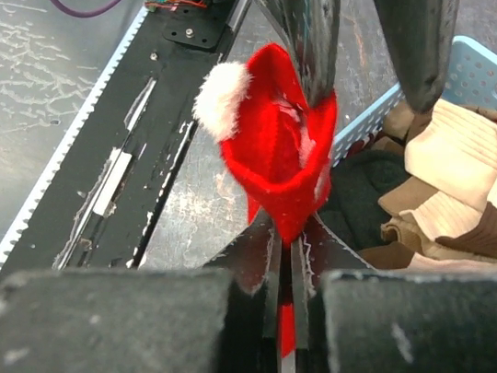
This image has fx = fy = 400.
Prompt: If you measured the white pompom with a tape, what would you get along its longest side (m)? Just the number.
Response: 0.022

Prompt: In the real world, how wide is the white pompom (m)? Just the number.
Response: 0.011

